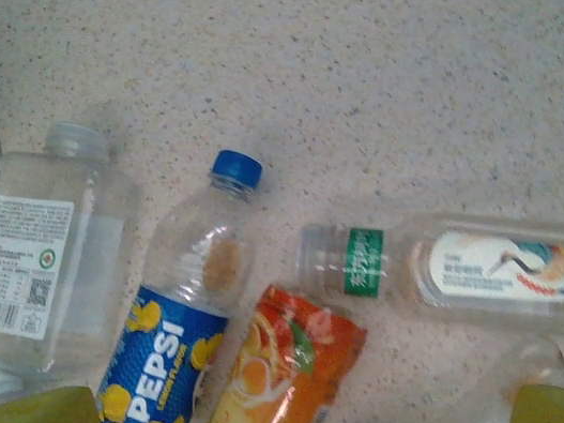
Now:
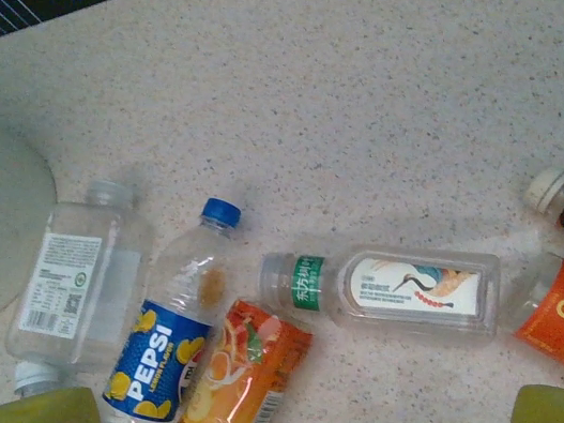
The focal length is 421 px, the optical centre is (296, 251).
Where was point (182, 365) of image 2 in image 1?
[197, 371]
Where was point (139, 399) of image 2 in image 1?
[145, 421]
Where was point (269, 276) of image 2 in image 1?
[312, 255]
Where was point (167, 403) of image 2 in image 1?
[179, 420]
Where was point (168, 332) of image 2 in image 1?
[179, 331]
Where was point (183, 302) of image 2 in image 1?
[194, 290]
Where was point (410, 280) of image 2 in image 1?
[510, 260]
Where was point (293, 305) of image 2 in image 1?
[343, 292]
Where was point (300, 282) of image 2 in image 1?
[356, 262]
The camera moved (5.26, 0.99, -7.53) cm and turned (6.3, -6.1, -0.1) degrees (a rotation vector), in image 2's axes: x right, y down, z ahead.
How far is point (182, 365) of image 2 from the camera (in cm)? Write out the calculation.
Match in image 1: (197, 371)
Lens distortion: small
Without the rotation = (197, 371) rotated by (-6.3, 6.1, 0.1) degrees = (240, 420)
Shift in x = 240 − 182 = 58 px
Pixels from centre = 240 − 296 = -56 px
Depth = (focal length × move right − pixels from centre × move ahead) / shift = (421 × 5.26 − (-56) × (-7.53)) / 58 = (2214.46 − 421.68) / 58 = 1792.78 / 58 = 30.9 cm
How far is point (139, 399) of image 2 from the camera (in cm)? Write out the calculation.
Match in image 1: (145, 421)
Lens distortion: small
Without the rotation = (145, 421) rotated by (-6.3, 6.1, 0.1) degrees = (187, 471)
Shift in y = 471 − 399 = 72 px
Pixels from centre = 471 − 251 = 220 px
Depth = (focal length × move down − pixels from centre × move ahead) / shift = (421 × 0.99 − 220 × (-7.53)) / 72 = (416.79 − (-1656.6)) / 72 = 2073.39 / 72 = 28.8 cm
